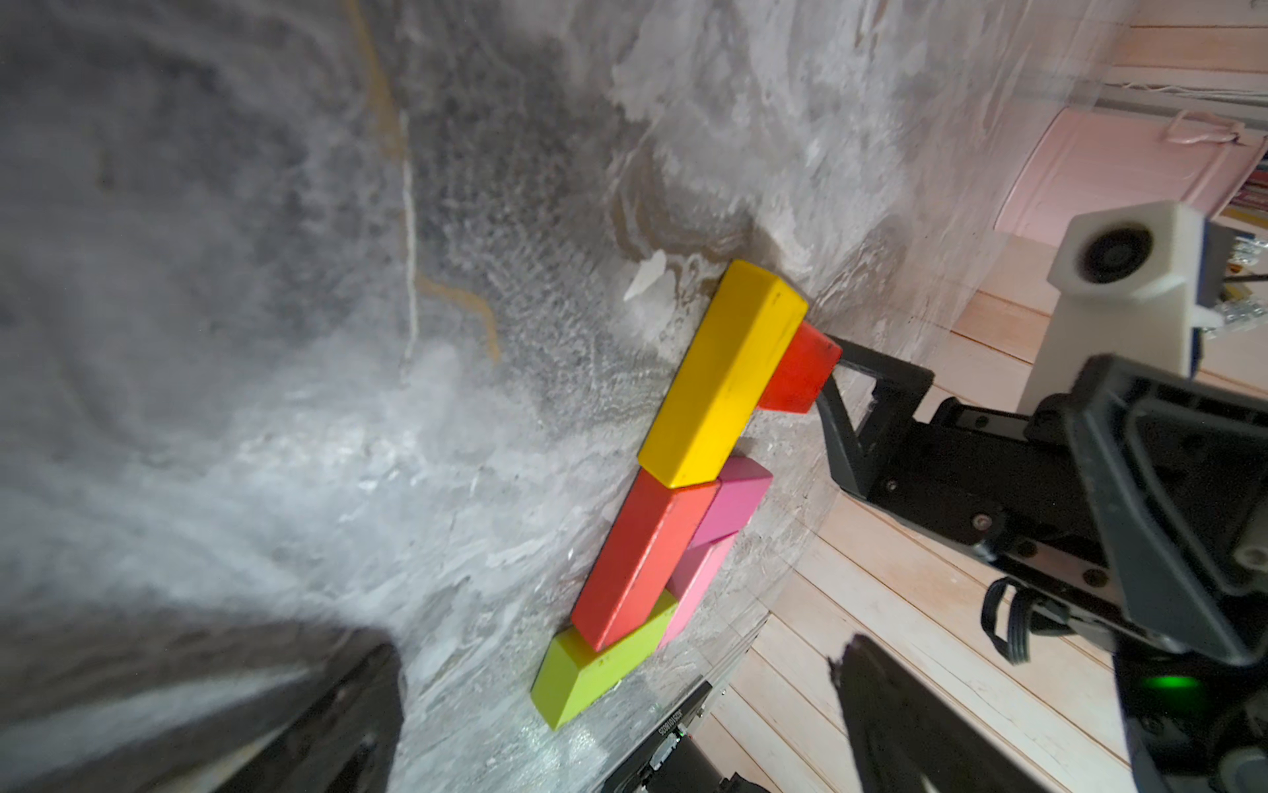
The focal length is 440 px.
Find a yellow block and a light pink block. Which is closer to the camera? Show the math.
Yellow block: pixel (755, 315), depth ≈ 11.2 cm
Light pink block: pixel (697, 568), depth ≈ 18.6 cm
Depths: 11.2 < 18.6
Closer to the camera: yellow block
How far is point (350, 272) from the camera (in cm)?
5.5
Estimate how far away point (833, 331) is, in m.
0.206
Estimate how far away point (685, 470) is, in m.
0.127
